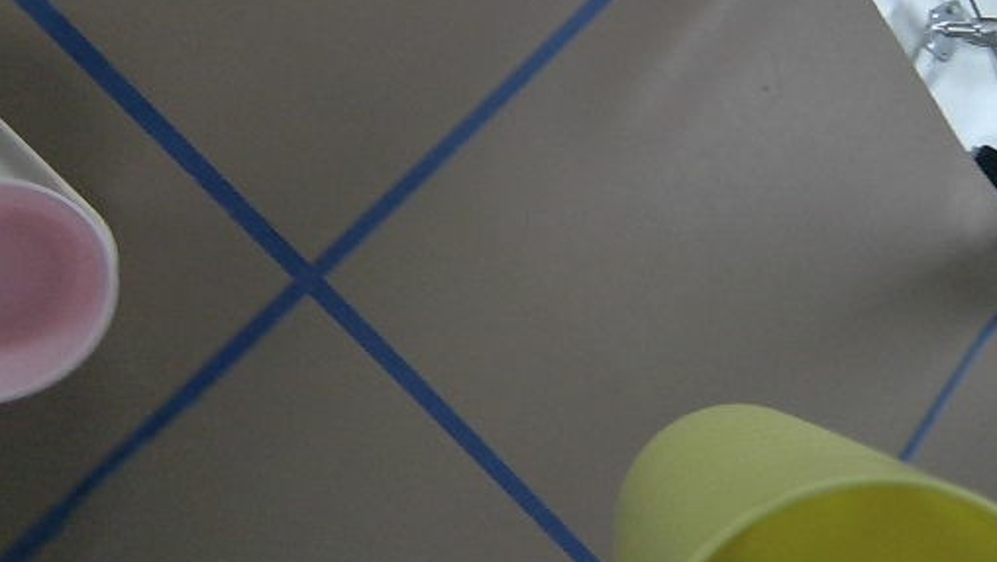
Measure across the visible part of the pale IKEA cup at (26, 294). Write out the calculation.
Real size ~ 7.5 cm
Edge pixels: (26, 183), (26, 393)
Size in pixels = 393 - 183 = 210 px
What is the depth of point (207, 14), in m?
0.425
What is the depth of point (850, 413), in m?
0.607
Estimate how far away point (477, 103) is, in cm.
48.7
